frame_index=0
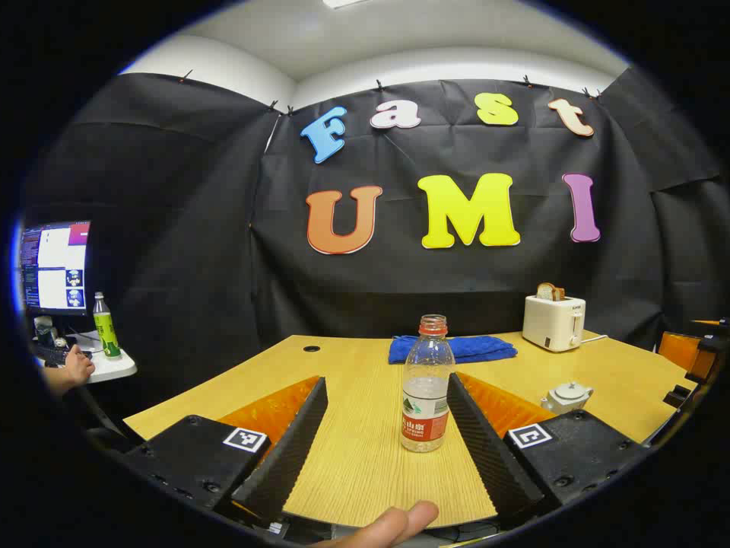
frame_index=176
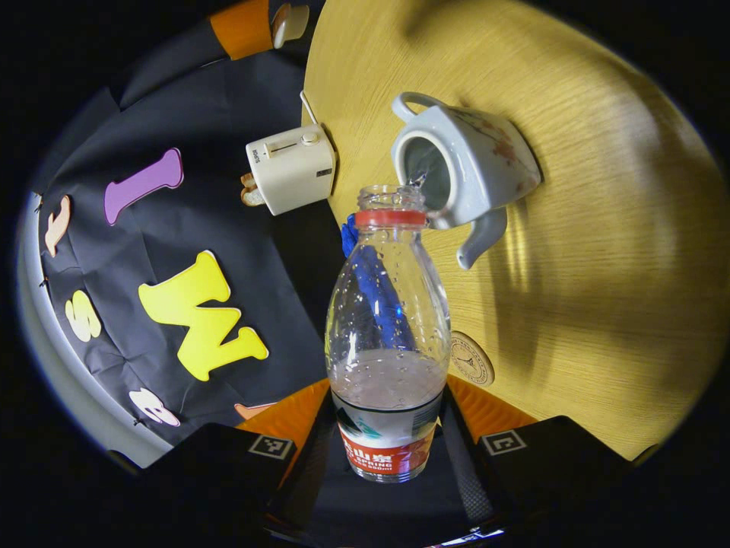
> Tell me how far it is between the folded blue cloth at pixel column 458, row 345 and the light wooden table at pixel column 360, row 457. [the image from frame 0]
Looks like 43.9 cm.
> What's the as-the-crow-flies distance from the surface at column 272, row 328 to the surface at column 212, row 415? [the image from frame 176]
Looks like 46.7 cm.
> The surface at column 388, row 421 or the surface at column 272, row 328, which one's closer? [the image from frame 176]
Closer: the surface at column 388, row 421
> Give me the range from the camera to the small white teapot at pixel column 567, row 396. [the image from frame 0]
18.0 cm.
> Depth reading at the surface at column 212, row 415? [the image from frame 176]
That's 54.2 cm.
